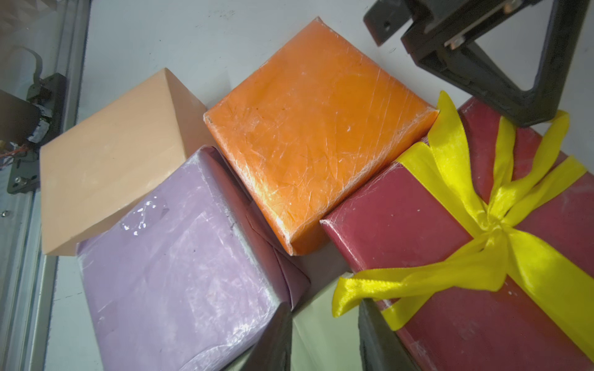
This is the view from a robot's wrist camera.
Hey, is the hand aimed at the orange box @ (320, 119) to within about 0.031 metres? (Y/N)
N.

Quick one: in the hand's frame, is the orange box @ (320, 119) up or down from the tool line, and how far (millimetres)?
up by 63

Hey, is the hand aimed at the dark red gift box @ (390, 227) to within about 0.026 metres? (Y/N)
N.

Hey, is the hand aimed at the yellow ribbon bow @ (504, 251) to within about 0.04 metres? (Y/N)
N.

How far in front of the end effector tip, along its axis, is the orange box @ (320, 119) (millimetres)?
97

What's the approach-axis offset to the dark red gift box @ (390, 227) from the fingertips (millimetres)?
43

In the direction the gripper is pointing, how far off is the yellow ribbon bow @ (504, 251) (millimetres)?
24

